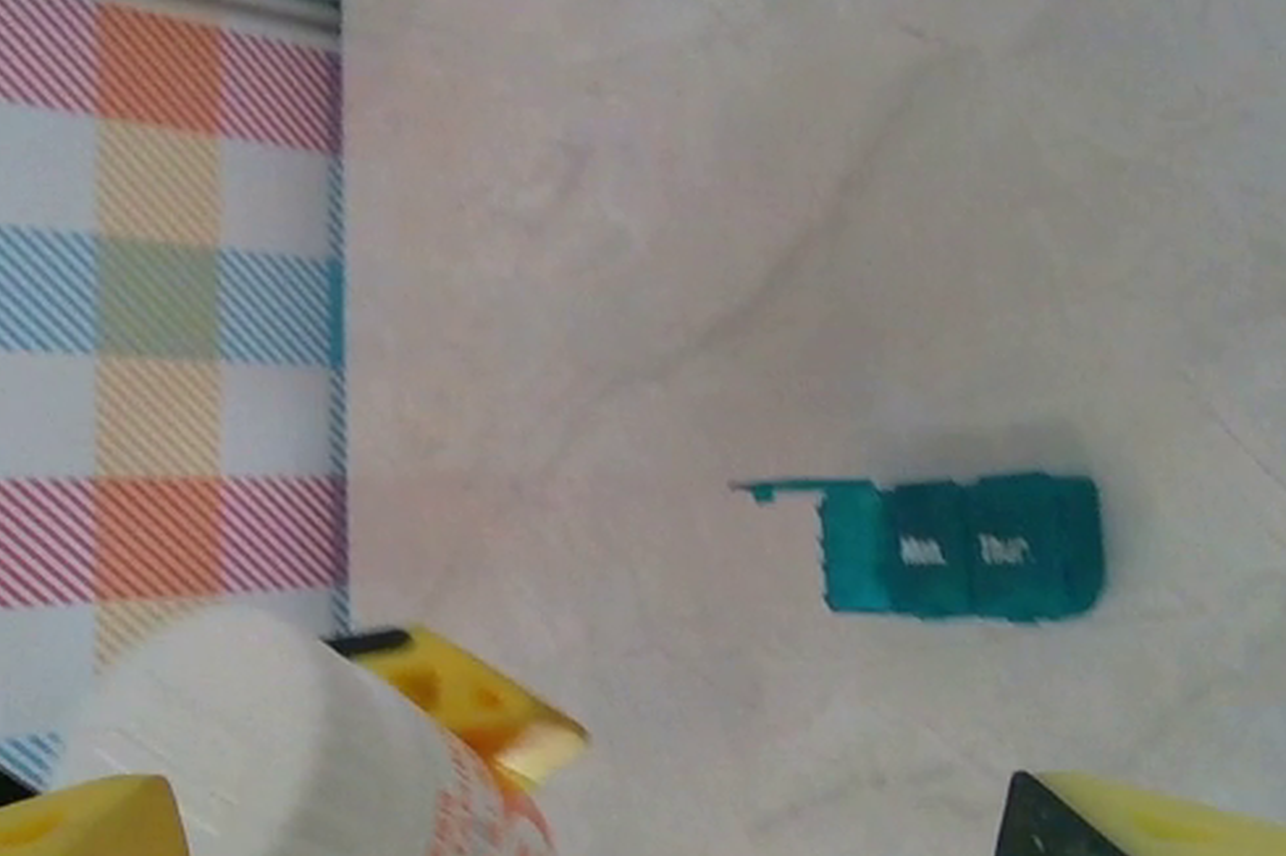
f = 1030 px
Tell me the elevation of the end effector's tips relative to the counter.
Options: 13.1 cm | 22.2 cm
22.2 cm
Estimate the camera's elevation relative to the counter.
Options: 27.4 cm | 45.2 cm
27.4 cm
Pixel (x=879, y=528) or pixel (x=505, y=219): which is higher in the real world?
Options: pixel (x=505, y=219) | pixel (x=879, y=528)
pixel (x=879, y=528)
